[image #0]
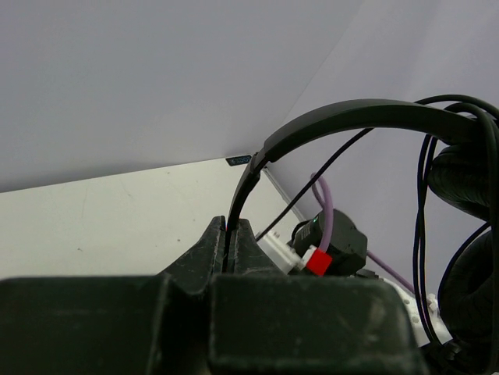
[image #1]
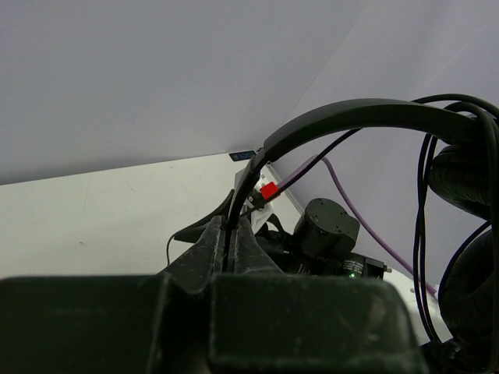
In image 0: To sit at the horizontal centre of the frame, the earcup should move left.
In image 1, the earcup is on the right.
